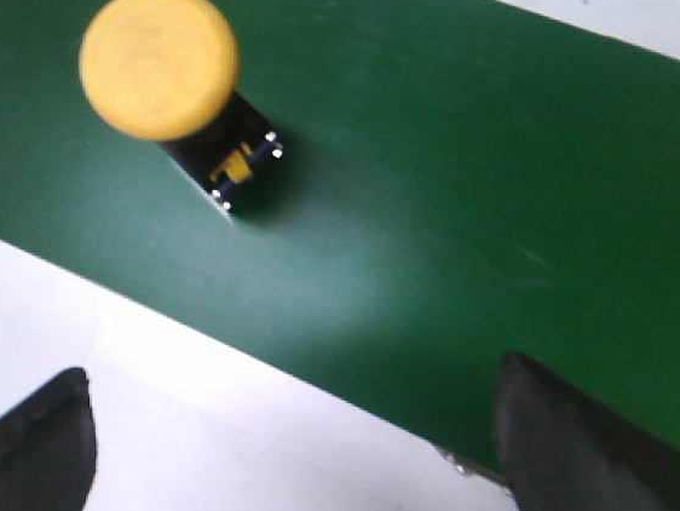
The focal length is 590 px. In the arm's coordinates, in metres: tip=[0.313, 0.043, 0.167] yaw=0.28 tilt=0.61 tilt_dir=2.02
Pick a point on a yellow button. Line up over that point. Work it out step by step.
Yellow button: at (160, 51)
Spot straight below the gripper: (329, 398)
Offset right in the image ≈ -0.030 m
Offset up in the image ≈ 0.080 m
Image right, in the arm's axes = (cos(yaw), sin(yaw)) = (cos(0.28), sin(0.28)) = (0.961, 0.276)
Image up, in the arm's axes = (-sin(yaw), cos(yaw)) = (-0.276, 0.961)
Move = offset right · image right + offset up · image up = -0.030 · (0.961, 0.276) + 0.080 · (-0.276, 0.961) = (-0.051, 0.069) m
New position = tip + move = (0.313, 0.043) + (-0.051, 0.069) = (0.262, 0.112) m
Length of the move = √((-0.051)² + 0.069²) = 0.086 m
Lined up before the move (within 0.02 m)? 0.086 ≥ 0.02, so no
